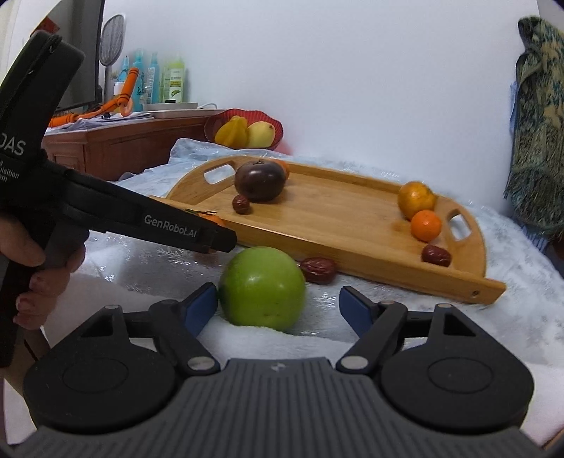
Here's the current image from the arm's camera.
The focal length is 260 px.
> Find the depth of the spot at pixel (x=161, y=42). Reply in plain English.
About 81.3 cm from the camera.
> What's the camera depth reading for the spot at pixel (x=390, y=323)? Reply in plain English.
About 7.7 cm from the camera.
> Quick one: depth of the spot at pixel (x=174, y=55)? Reply in plain English.
I'd say 68.0 cm.
> How far does the spot at pixel (x=335, y=328) lie from the point of view of this shot? Reply in plain English.
16.6 cm, roughly.
> Say how far the spot at pixel (x=390, y=323) is from the spot at pixel (x=335, y=328). Reply in plain English.
About 9.6 cm.
